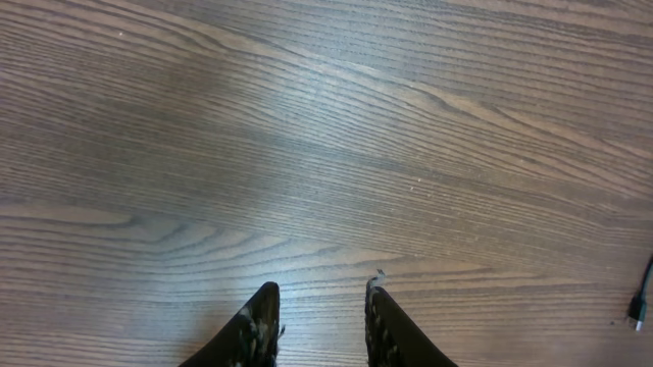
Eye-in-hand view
How long would a straight line from the point at 213,219 to the point at 127,100 be (millimetres)?
=> The distance is about 115 mm.
Compute the depth of the point at 127,100 in camera coordinates. Answer in millimetres.
=> I'd say 251 mm.
Q: distance between the point at 238,301 and the point at 454,16 (millimetres)?
=> Best guess: 322 mm.
Estimate depth: the point at 213,219. Answer in millimetres.
=> Around 288 mm.
Say whether the point at 536,307 is located less than 600 mm from the camera that shot this. Reply YES or NO.
=> YES
Does the point at 546,53 lie beyond 700 mm of the camera? Reply YES or NO.
=> NO
What's the as-the-crow-flies distance from the point at 546,53 to the point at 190,300 (millimetres)?
=> Approximately 404 mm.
How much distance separates the camera from the point at 238,301 (millimetres)?
=> I'd say 314 mm.
